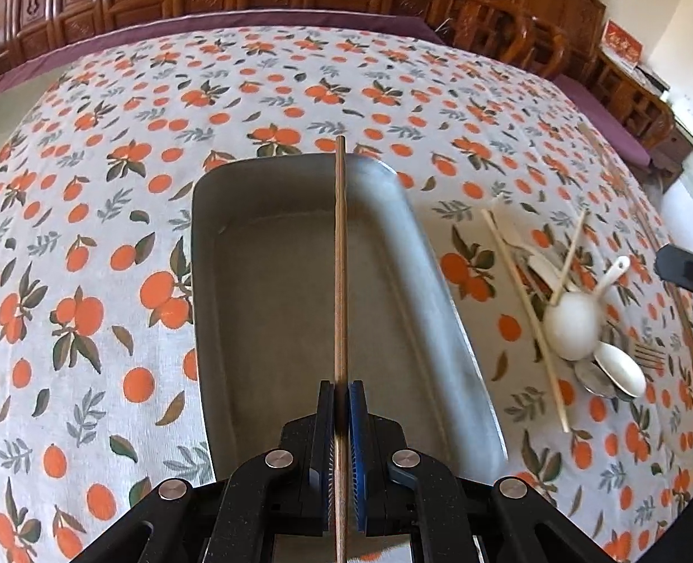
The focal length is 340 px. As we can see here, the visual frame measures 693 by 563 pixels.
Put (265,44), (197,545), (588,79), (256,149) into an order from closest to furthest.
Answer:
(197,545)
(256,149)
(265,44)
(588,79)

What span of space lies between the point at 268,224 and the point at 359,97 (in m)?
0.222

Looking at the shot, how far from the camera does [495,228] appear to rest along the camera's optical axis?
0.278 m

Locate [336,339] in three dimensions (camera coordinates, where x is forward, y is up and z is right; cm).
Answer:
(13.6, -2.3, -0.4)

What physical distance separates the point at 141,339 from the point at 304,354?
10.2cm

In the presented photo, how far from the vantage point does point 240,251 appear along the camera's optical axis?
0.222 meters

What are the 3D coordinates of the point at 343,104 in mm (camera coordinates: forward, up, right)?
(341, 194, -2)

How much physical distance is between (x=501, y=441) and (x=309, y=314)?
0.428 ft

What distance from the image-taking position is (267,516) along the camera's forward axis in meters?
0.061

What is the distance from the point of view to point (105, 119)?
287 millimetres

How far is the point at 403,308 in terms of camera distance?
0.218 metres

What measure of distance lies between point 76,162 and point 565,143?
0.634 m

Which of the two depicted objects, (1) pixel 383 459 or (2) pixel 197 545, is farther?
(1) pixel 383 459

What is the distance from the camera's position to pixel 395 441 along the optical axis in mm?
88

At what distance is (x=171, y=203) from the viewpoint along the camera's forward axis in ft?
0.778

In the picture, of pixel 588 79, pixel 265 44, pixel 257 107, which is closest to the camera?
pixel 257 107

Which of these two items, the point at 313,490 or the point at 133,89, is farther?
the point at 133,89

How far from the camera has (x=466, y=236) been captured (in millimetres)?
267

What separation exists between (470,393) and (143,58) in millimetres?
588

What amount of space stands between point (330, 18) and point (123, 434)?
1.116 metres

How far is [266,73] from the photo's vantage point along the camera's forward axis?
1.190 ft

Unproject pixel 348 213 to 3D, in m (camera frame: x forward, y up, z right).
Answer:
(0.250, 0.050, 0.001)
